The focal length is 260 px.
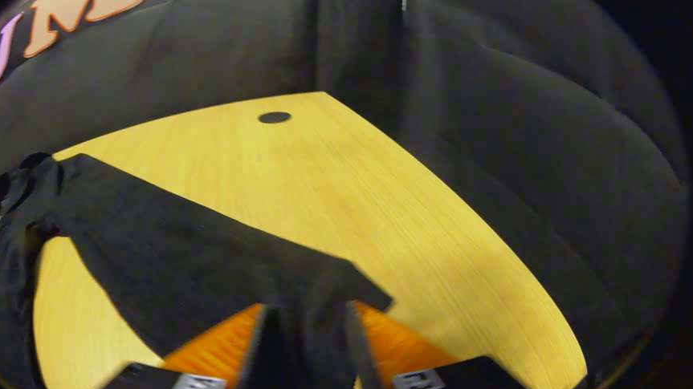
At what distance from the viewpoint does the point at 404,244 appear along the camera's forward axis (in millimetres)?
219

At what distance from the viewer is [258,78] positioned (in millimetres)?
557

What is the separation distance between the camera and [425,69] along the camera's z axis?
67.0 cm

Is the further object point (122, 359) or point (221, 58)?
point (221, 58)

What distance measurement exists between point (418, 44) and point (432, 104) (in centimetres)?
21.0

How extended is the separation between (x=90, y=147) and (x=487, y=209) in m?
1.045

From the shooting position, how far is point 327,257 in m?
0.199

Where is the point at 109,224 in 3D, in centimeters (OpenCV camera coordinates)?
(-24.2, 2.7, 19.1)

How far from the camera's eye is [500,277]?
0.196 m

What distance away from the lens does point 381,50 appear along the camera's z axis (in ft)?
2.089

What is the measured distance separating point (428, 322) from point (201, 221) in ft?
0.698

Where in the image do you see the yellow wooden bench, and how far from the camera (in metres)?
(354, 190), 0.277 metres

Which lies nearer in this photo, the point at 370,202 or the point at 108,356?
the point at 108,356

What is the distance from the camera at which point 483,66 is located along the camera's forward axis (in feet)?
1.779

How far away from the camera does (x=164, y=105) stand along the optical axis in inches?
19.16

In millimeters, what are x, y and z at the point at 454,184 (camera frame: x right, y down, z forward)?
(342, -46, 792)

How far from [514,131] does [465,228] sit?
0.508 metres

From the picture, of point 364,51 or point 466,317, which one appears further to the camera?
point 364,51
